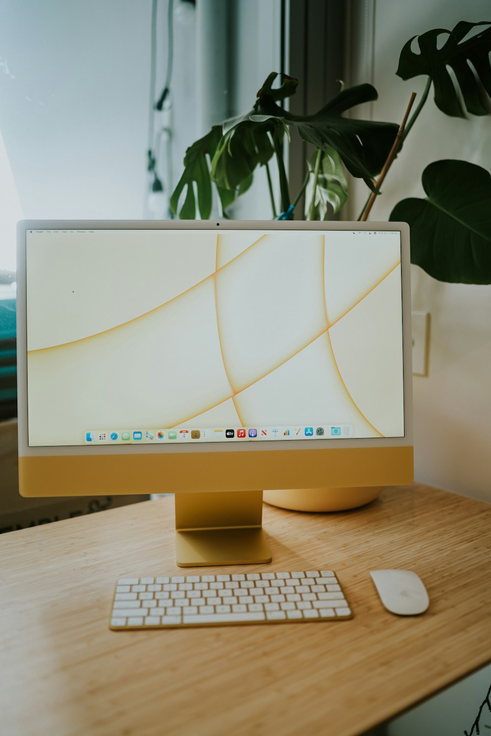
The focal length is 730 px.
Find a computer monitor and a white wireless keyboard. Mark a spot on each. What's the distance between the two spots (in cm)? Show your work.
Computer monitor: at (214, 367), depth ≈ 97.8 cm
White wireless keyboard: at (229, 600), depth ≈ 89.3 cm
Gap in the image plane ≈ 28.7 cm
Depth gap = 97.8 - 89.3 = 8.5 cm
Distance = √(gap in the image plane² + depth gap²) = √(28.7² + 8.5²) = 29.9 cm
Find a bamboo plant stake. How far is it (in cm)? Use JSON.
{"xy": [389, 158], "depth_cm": 120.5}
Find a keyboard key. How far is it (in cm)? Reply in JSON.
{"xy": [225, 618], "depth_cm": 86.4}
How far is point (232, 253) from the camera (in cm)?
98.2
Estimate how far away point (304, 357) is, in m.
0.990
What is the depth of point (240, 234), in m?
0.984
